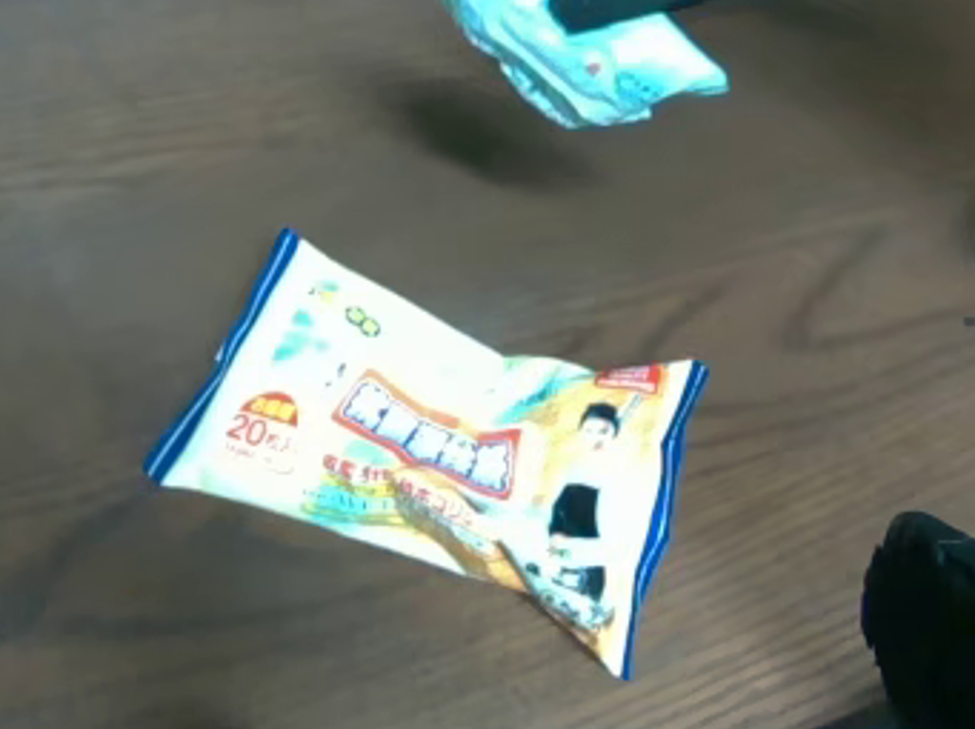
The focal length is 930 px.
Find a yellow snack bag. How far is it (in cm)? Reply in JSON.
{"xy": [478, 458], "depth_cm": 41.4}
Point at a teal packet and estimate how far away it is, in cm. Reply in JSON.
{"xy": [593, 75], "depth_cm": 38.6}
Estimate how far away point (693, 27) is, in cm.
64.2
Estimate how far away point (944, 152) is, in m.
0.58
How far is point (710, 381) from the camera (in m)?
0.47
